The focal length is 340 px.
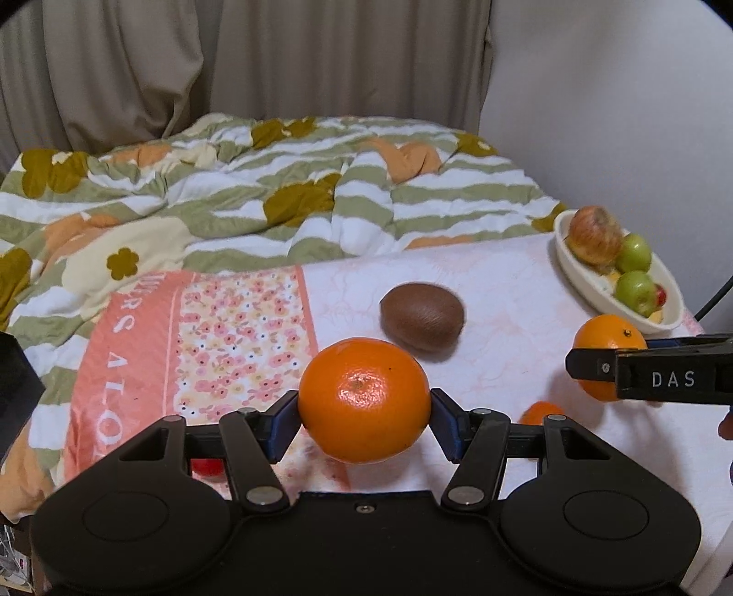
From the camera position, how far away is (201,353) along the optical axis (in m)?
0.23

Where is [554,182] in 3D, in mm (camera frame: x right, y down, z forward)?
(635, -461, 961)

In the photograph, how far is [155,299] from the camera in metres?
0.26

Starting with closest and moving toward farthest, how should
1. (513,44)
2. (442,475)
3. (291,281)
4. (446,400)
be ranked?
(446,400) → (442,475) → (291,281) → (513,44)

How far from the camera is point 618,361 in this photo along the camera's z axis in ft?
0.42

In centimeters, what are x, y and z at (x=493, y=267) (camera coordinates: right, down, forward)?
(12.7, -5.2, 32.4)

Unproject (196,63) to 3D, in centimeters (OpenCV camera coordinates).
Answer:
(-54.3, -81.9, 76.6)

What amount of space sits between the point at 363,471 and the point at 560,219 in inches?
13.68

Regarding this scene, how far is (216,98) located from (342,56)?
1.615ft

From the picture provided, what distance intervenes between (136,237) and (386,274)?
528mm

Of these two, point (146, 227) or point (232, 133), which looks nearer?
point (146, 227)

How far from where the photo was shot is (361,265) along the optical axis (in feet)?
1.01

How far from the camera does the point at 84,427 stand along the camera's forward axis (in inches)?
6.53

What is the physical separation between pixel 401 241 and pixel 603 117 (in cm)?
75.9

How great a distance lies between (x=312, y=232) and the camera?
0.56 m

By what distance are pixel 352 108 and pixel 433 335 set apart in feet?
4.25

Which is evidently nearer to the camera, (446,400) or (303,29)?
(446,400)

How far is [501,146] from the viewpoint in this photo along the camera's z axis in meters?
1.16

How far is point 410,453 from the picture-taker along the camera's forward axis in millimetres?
200

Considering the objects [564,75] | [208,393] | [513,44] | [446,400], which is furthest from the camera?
[513,44]

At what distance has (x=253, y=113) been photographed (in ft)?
3.61

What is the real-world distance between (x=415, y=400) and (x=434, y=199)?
28.88 inches

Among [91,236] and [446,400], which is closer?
[446,400]
